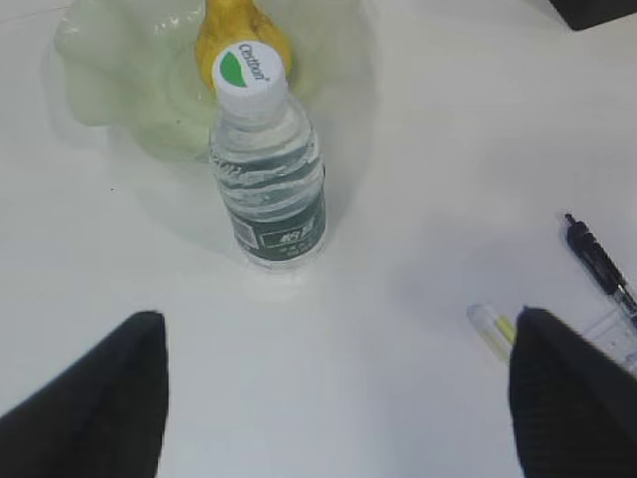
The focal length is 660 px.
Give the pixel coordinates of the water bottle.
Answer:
(269, 174)

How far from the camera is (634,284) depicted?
1.371 ft

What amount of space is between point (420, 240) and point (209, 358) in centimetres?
15.4

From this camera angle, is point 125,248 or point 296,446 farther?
point 125,248

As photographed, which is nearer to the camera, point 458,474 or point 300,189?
point 300,189

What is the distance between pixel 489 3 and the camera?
52.9 cm

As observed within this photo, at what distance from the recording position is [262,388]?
399mm

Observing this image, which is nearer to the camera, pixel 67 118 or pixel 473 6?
pixel 67 118

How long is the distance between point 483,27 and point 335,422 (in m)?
0.328

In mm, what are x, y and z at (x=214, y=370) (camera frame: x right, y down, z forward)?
(-62, 78, 406)

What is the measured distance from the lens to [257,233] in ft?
1.220

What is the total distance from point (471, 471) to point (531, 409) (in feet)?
0.940

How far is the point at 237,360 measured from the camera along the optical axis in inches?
16.05

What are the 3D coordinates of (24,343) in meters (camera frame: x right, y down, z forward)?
(-0.181, 0.064, 0.419)

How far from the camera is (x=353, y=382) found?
399mm

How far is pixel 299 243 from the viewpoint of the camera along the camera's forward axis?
39.1 cm

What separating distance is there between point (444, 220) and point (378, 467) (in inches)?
6.38

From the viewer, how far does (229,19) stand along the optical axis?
432 mm
